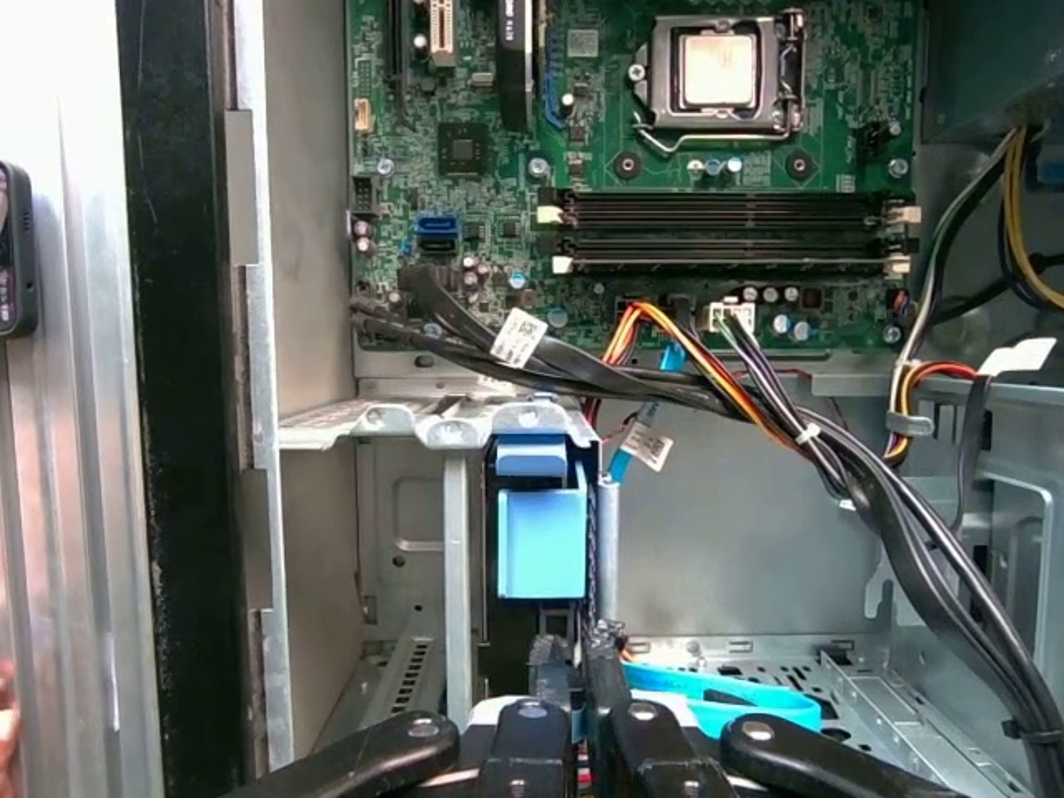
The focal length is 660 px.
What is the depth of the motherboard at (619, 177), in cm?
28.6
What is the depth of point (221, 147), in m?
0.13
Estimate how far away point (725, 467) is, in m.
0.32
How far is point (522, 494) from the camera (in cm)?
15.6
